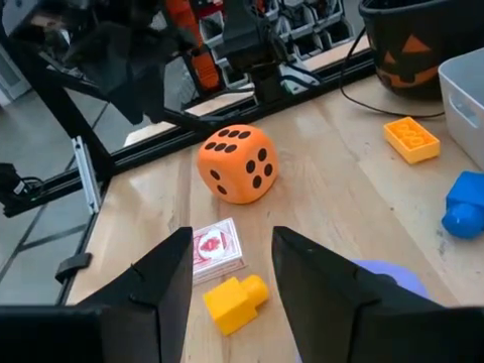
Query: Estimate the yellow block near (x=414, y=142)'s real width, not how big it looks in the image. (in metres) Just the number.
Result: 0.040
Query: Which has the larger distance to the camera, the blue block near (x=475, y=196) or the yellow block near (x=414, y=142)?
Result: yellow block
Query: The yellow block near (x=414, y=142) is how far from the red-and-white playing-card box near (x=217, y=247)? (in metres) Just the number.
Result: 0.257
